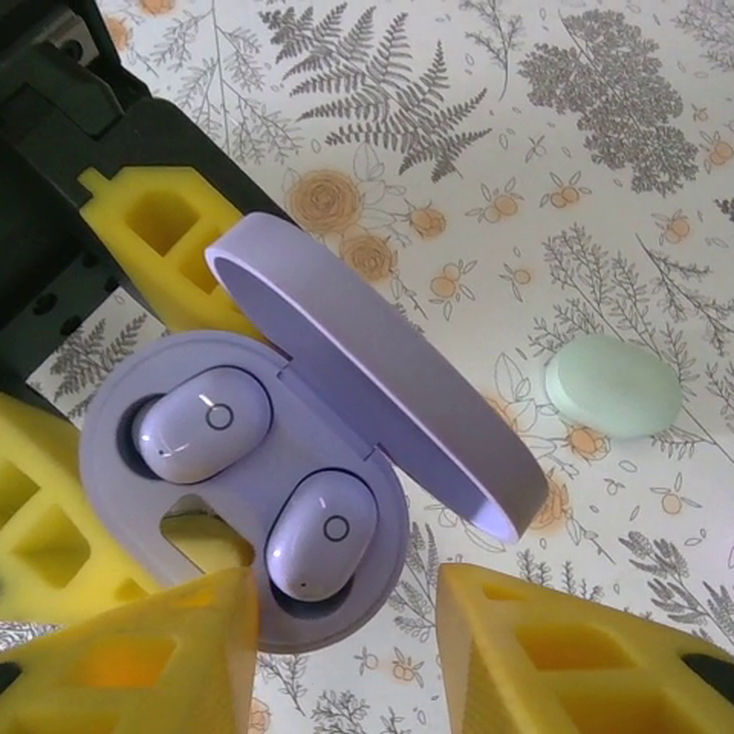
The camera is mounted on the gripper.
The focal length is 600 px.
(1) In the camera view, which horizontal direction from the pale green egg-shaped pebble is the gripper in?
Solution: Left
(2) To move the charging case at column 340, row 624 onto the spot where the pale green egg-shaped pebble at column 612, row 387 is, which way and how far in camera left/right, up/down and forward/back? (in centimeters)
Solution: Right: 12.4 centimetres, up: 3.3 centimetres, forward: 17.3 centimetres
